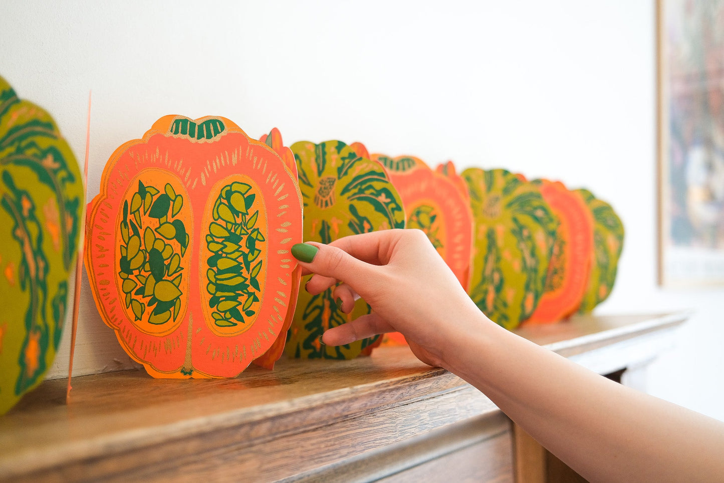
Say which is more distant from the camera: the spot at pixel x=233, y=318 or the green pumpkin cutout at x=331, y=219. I'd go with the green pumpkin cutout at x=331, y=219.
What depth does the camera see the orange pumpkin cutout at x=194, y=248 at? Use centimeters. Estimated at 49.0 centimeters.
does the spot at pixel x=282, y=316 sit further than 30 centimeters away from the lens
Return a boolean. true
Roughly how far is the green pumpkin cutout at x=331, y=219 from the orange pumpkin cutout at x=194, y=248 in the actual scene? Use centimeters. Around 13.8 centimeters, point to point.
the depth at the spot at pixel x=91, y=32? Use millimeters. The camera is 537 millimeters from the spot at pixel x=91, y=32.
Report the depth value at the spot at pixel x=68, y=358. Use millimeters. 497 millimeters.
